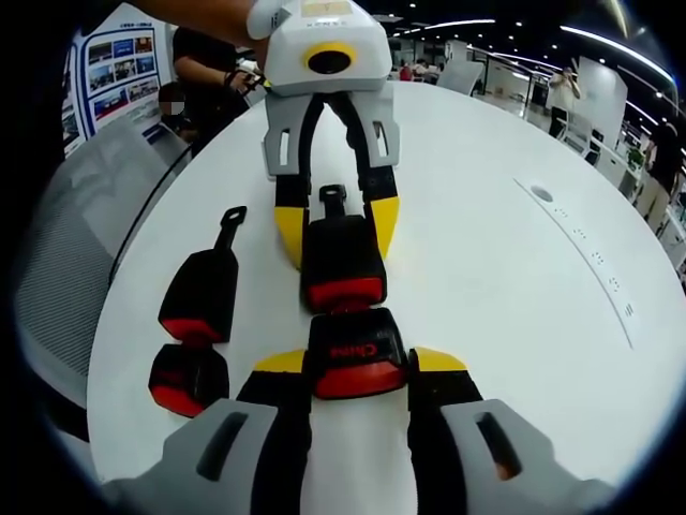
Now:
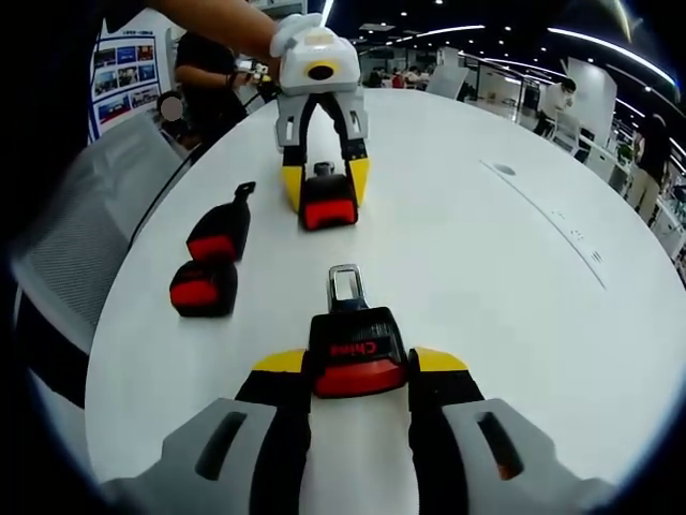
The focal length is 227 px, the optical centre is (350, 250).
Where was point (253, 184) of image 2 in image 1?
[244, 209]
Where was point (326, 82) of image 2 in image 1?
[338, 76]
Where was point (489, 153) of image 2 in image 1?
[521, 168]
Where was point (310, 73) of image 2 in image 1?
[312, 63]
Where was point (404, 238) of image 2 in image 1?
[446, 315]
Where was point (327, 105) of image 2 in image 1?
[339, 108]
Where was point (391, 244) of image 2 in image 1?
[430, 325]
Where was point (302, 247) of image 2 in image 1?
hidden
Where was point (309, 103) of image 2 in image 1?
[312, 108]
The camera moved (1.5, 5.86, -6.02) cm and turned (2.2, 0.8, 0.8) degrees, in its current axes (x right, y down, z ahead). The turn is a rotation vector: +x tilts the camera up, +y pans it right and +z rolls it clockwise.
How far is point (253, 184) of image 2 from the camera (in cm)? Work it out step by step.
Match in image 1: (244, 209)
Lens distortion: too large to triangulate
Estimated depth ≈ 28.4 cm
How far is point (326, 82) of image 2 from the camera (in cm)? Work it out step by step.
Match in image 1: (338, 76)
Lens distortion: too large to triangulate
Estimated depth ≈ 16.5 cm
